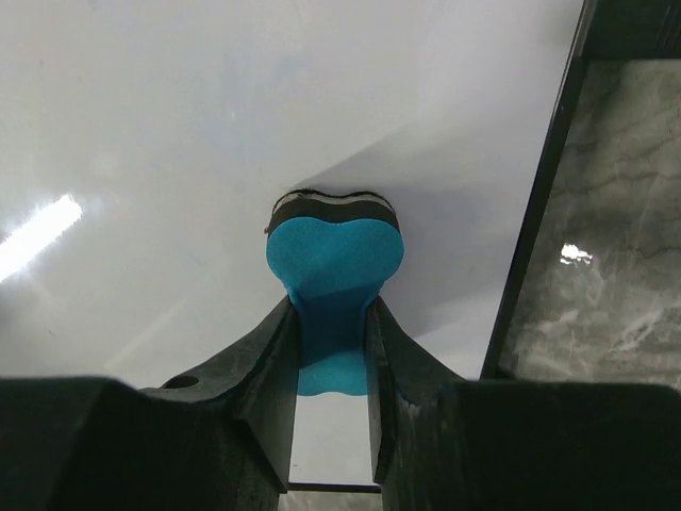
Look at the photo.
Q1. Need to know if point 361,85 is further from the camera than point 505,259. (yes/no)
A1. No

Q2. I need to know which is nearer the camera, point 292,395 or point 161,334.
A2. Point 292,395

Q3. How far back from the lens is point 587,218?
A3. 14.0 centimeters

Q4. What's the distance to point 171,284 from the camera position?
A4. 15.2 centimeters

